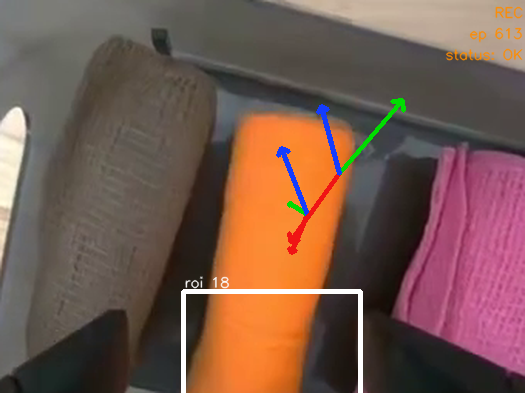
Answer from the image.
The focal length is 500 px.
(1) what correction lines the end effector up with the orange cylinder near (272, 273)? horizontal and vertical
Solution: right by 0.5 cm, up by 1.1 cm
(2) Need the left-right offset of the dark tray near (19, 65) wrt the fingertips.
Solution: left by 7.4 cm
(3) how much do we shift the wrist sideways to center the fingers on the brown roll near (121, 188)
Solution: left by 3.2 cm
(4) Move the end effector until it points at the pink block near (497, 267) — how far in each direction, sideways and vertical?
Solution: right by 7.1 cm, up by 0.2 cm
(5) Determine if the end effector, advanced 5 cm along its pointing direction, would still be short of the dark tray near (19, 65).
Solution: yep
